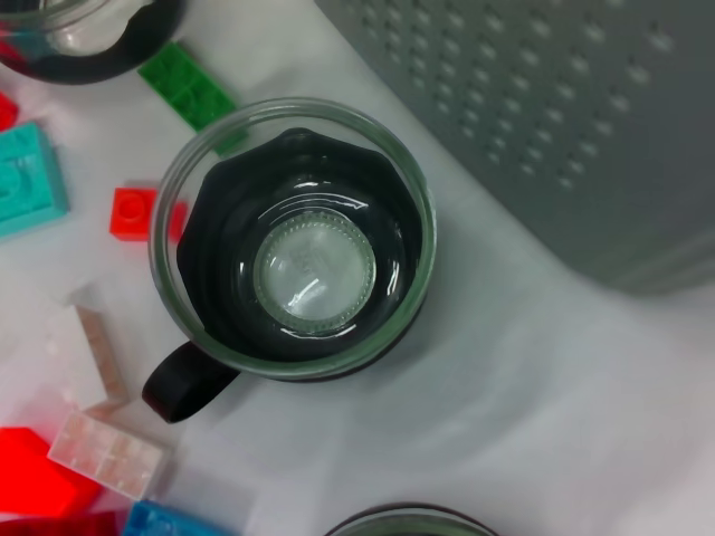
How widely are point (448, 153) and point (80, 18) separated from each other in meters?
0.12

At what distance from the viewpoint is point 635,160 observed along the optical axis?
0.13 m

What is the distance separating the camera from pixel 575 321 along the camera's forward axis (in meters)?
0.21

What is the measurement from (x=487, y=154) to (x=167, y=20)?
11.6 centimetres

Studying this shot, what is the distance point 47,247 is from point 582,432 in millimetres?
180

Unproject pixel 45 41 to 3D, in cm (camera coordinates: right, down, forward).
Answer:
(-9.2, -6.6, 19.7)

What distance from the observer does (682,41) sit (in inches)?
4.01

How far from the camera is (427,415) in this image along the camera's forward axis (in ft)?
0.68

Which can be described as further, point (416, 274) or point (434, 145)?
point (434, 145)

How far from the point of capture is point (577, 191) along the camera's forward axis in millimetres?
164

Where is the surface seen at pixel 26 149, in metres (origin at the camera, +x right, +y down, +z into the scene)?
(-0.111, -0.040, 0.224)

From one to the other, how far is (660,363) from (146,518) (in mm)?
159

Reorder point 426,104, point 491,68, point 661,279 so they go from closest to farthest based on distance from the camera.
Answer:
point 491,68 < point 661,279 < point 426,104

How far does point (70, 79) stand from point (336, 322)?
11.5 centimetres

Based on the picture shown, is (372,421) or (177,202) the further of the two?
(372,421)

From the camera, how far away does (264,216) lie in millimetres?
216

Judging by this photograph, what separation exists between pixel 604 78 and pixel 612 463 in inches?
4.90

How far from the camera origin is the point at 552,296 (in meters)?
0.21

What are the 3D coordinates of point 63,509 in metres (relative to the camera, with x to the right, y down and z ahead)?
(-0.087, 0.069, 0.197)

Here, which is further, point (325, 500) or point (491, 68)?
point (325, 500)

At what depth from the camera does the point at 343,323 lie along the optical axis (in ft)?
0.70

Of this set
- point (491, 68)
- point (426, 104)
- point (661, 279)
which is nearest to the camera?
point (491, 68)

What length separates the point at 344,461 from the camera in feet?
0.67
